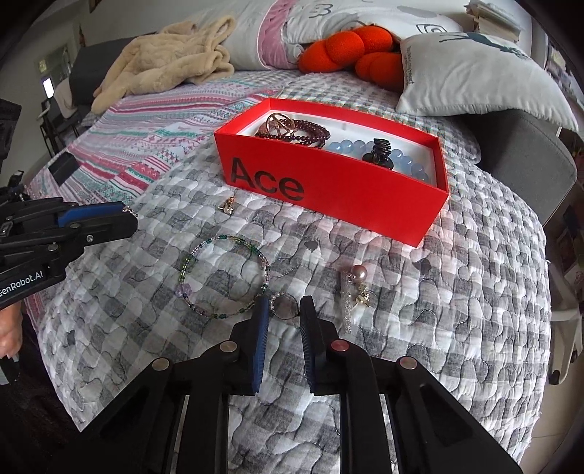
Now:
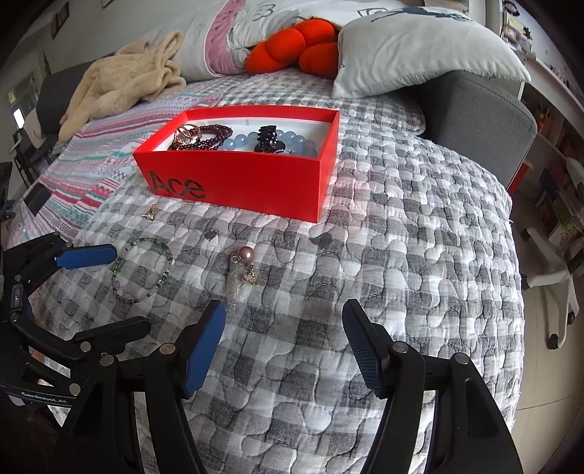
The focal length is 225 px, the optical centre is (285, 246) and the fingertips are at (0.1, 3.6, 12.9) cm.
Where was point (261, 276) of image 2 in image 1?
[372, 298]
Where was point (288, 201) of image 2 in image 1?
[399, 223]
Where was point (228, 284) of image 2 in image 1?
[342, 304]
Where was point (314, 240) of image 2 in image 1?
[416, 265]
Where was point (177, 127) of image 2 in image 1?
[261, 114]
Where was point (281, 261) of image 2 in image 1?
[389, 284]
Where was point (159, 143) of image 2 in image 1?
[242, 127]
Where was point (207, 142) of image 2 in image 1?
[304, 139]
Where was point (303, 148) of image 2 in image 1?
[413, 171]
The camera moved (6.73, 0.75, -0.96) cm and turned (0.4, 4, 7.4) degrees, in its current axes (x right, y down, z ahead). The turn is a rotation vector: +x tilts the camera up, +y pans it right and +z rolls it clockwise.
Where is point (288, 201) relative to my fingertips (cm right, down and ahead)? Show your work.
In image 1: (399, 223)
Lens distortion: too large to triangulate
Depth by eye ~ 16.3 cm
Right of the camera = (x - centre x) * depth / focal length = (288 - 285) * 16.3 / 225 = 0.2 cm
Down from the camera = (y - centre y) * depth / focal length = (201 - 246) * 16.3 / 225 = -3.3 cm
From the fingertips = (right, down, depth) - fingertips = (0.2, -3.3, 16.3) - (0.1, 3.6, 12.9) = (0.1, -6.9, 3.4) cm
Would closing now pinch that exact spot? no
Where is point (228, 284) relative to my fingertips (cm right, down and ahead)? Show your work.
In image 1: (342, 304)
Lens distortion: small
Corrected for the turn = (342, 304) rotated by (-0.4, -4, -7.4) degrees = (333, 298)
Shift in x = 333 - 228 = 105 px
Pixels from centre = 333 - 285 = 48 px
Depth = (focal length * move right - pixels from centre * move ahead) / shift = (225 * 6.73 - 48 * (-0.96)) / 105 = (1514.25 - (-46.08)) / 105 = 1560.33 / 105 = 14.9 cm
Right of the camera ~ -3.9 cm
Down from the camera ~ 2.6 cm
From the fingertips = (right, down, depth) - fingertips = (-3.9, 2.6, 14.9) - (0.1, 3.6, 12.9) = (-4.0, -1.0, 2.0) cm
Would closing now pinch that exact spot? no
